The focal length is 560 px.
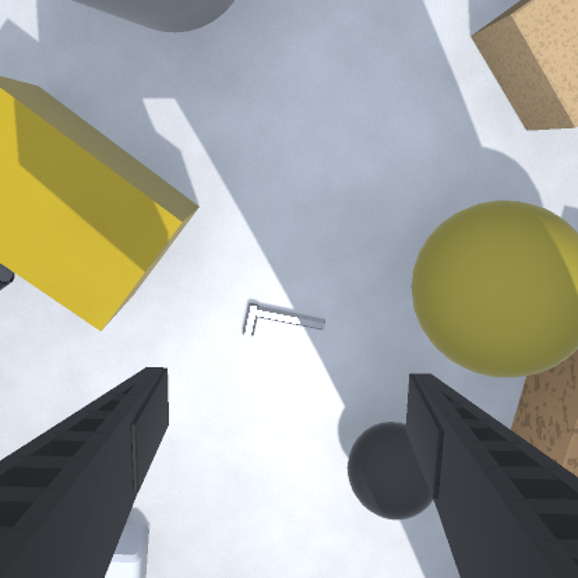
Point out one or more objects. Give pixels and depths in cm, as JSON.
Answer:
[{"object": "block", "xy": [46, 196], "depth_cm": 18.2}, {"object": "hex key", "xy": [278, 316], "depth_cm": 24.2}, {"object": "ball", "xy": [506, 289], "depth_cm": 18.0}]

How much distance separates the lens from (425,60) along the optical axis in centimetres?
22.2

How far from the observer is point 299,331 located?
0.249 meters

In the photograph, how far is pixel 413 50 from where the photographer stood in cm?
22.1

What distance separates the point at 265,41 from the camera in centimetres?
21.8

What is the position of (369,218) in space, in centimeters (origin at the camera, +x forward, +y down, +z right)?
(23.7, -3.0, 3.4)

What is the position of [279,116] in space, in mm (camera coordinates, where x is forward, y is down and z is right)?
(225, -71, -4)

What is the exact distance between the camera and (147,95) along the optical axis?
0.221 metres

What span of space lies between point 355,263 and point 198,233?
68mm

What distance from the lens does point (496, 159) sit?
0.764ft

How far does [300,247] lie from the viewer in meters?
0.239

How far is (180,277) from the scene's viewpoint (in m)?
0.241

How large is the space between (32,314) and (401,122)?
0.581ft
